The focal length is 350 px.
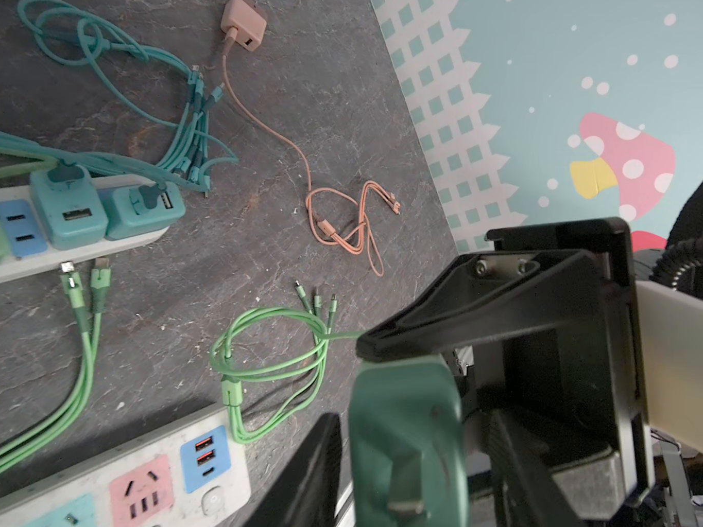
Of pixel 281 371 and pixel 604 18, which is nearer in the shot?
pixel 281 371

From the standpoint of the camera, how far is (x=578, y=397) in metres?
0.119

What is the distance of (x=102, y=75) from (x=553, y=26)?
634 millimetres

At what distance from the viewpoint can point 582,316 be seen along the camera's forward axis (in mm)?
104

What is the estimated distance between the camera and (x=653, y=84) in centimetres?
46.0

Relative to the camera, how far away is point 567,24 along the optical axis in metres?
0.506

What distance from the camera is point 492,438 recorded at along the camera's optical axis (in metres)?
0.085

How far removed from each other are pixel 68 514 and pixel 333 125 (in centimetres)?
45.3

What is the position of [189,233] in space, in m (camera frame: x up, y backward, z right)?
(0.028, -0.358, -0.147)

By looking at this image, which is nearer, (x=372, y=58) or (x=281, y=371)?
(x=281, y=371)

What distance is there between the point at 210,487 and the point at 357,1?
28.02 inches

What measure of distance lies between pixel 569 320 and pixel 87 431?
328mm

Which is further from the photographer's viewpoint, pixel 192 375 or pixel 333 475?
pixel 192 375

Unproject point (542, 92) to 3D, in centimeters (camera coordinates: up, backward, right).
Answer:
(29.5, -56.6, 35.2)

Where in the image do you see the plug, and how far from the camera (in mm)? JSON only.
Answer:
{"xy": [404, 445], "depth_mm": 78}

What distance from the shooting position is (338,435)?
0.101m

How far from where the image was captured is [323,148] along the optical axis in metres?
0.498

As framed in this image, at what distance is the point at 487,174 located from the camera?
0.684 metres
